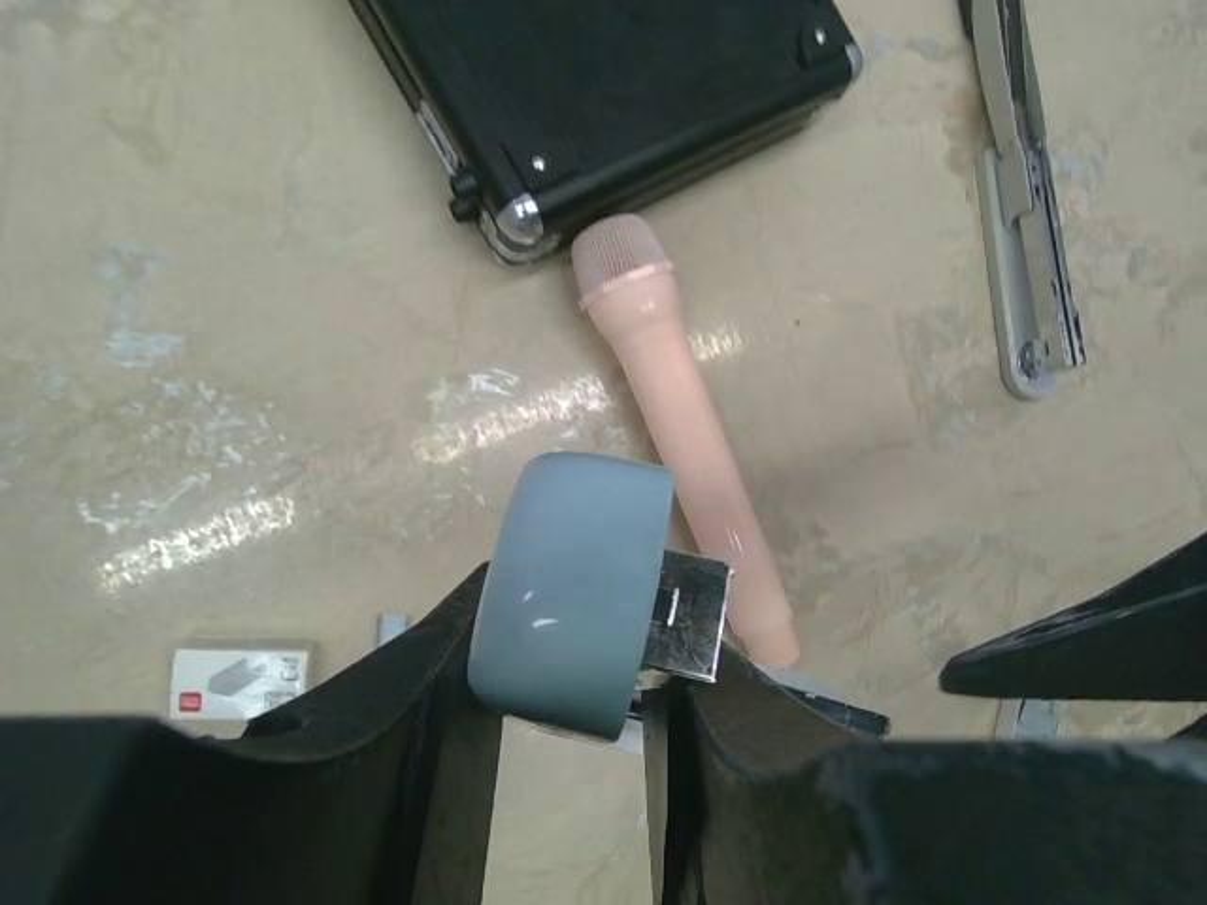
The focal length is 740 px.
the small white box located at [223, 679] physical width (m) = 0.03
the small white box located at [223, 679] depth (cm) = 31
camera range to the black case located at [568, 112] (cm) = 32
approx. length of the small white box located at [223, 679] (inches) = 2
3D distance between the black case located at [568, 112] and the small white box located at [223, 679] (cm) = 29
